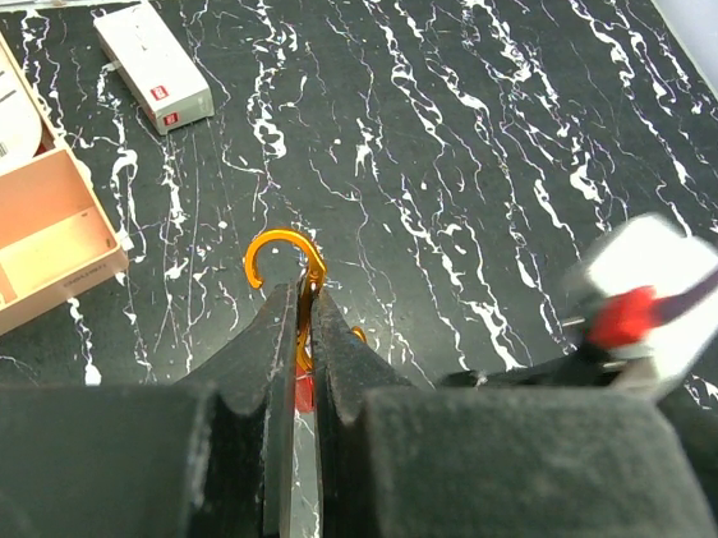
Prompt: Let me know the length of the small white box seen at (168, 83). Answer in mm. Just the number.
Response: 119

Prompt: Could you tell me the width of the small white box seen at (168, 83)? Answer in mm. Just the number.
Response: 57

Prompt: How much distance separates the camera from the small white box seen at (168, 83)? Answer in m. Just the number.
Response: 0.421

